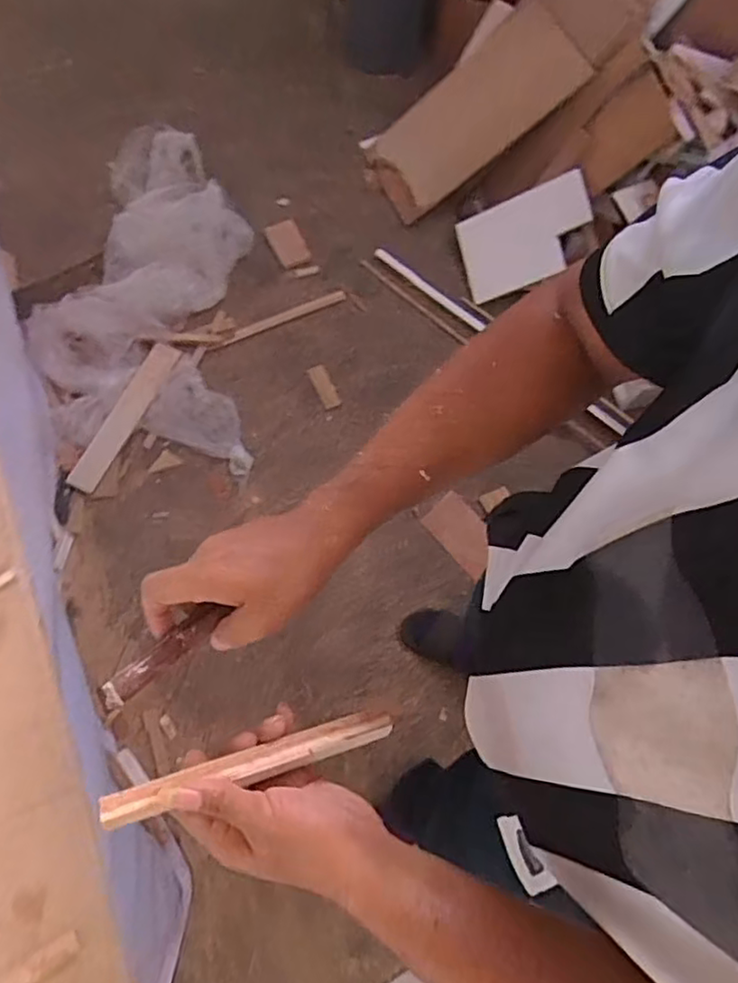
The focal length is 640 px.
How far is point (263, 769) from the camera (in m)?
0.448
